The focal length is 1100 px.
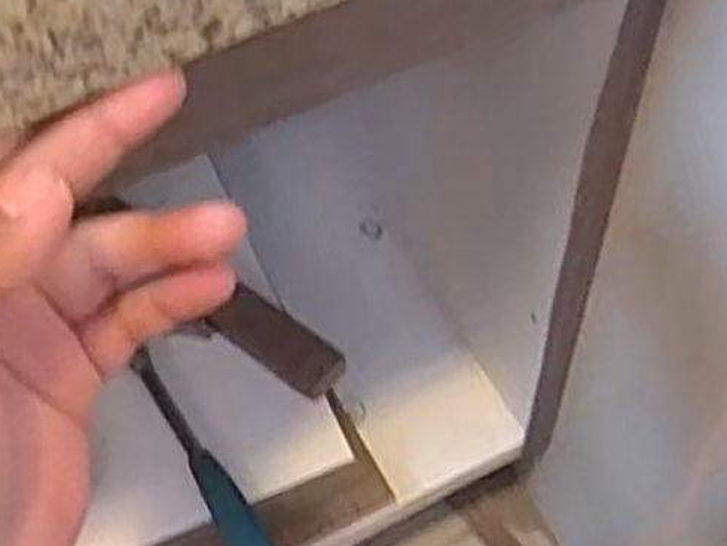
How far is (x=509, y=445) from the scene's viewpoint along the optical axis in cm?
77.3

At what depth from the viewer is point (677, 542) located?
0.83 m

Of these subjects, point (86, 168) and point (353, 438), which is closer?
point (86, 168)

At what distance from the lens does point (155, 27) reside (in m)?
0.30

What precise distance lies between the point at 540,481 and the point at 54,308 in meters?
0.63

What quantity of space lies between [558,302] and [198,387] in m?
0.28

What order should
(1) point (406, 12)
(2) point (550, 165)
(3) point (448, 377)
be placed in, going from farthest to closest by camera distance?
(3) point (448, 377) > (2) point (550, 165) > (1) point (406, 12)

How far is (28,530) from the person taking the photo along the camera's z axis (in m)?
0.29

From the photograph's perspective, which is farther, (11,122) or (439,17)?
(439,17)

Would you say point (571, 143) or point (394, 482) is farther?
point (394, 482)

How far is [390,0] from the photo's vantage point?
0.38 metres

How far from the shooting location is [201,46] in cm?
31.0

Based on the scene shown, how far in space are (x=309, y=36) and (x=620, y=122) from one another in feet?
0.60

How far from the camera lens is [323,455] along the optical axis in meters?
0.73

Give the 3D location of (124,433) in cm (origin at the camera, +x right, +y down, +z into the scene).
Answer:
(-15.9, 10.7, 73.2)

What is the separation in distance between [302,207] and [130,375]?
0.718 feet

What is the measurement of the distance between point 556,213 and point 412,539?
1.318ft

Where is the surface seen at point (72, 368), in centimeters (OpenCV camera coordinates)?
(-8.4, 2.8, 32.0)

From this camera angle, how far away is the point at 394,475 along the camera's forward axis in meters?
0.76

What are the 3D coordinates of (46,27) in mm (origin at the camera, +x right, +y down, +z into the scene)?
(-79, -61, 282)

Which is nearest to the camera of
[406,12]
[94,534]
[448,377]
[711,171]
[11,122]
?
[11,122]

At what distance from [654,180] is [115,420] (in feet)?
1.31

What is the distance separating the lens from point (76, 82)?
0.982 ft
